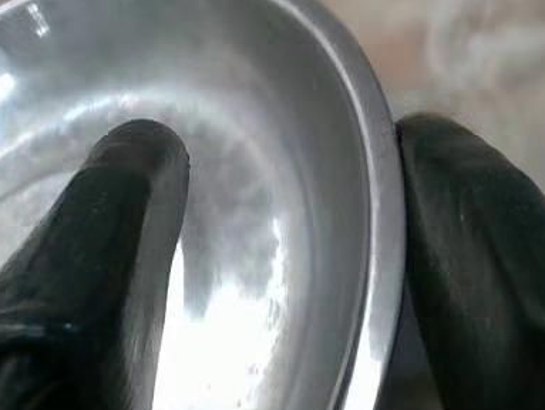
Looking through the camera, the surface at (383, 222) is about 8.4 centimetres away.
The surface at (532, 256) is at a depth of 6.1 centimetres.
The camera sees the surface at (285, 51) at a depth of 12.9 centimetres.
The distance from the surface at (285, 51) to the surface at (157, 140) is 5.2 centimetres.
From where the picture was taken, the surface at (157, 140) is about 8.8 centimetres away.
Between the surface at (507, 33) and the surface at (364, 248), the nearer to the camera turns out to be the surface at (364, 248).
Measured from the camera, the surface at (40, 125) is 18.4 centimetres away.
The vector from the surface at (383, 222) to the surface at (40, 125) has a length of 13.9 centimetres.
